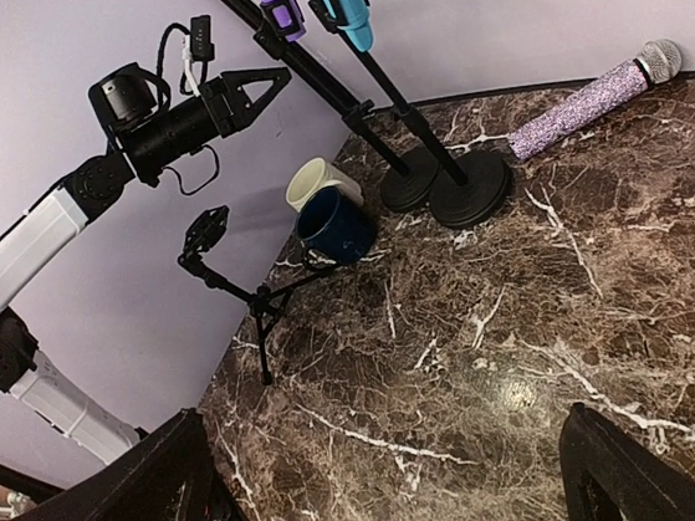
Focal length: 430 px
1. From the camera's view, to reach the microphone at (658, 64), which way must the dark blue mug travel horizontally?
right
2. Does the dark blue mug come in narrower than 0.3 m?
Yes
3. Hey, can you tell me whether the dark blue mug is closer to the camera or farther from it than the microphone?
farther
